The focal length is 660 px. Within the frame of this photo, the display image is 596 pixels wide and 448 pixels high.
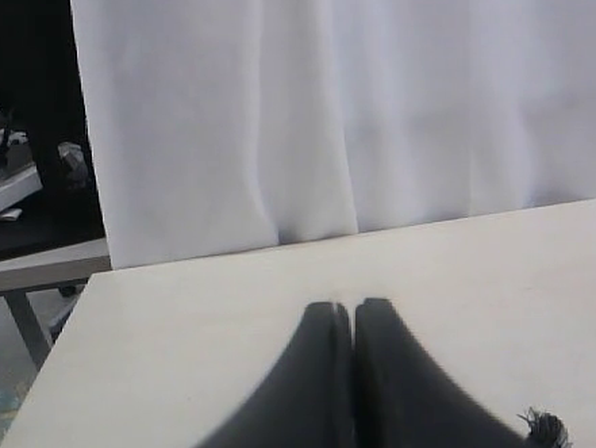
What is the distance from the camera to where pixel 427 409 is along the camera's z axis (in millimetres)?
78

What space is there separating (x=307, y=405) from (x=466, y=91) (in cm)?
62.5

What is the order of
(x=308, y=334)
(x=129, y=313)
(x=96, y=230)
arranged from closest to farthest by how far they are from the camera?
(x=308, y=334) < (x=129, y=313) < (x=96, y=230)

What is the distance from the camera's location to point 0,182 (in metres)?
0.917

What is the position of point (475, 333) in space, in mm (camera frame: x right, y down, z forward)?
(138, 85, 513)

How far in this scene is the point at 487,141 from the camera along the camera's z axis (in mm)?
683

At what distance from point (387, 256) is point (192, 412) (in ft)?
0.847

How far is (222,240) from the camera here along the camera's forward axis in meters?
0.715

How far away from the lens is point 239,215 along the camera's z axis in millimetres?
704

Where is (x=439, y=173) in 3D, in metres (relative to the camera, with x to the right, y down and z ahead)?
(0.151, -0.053, 0.698)

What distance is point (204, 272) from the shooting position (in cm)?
68.4

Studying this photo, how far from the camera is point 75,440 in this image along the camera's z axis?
0.473 metres

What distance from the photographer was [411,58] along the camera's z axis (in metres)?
0.647

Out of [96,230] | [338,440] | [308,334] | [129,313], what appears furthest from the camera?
[96,230]

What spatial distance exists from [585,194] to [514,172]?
91mm

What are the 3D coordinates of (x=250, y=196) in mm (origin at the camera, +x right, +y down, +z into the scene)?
(-49, -28, 696)

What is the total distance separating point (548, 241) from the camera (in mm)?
635

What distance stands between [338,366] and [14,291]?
0.748 meters

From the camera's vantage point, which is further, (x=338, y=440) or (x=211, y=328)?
(x=211, y=328)

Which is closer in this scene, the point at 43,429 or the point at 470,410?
the point at 470,410

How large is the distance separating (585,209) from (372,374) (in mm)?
671

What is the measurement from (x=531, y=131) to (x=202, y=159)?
1.129 feet
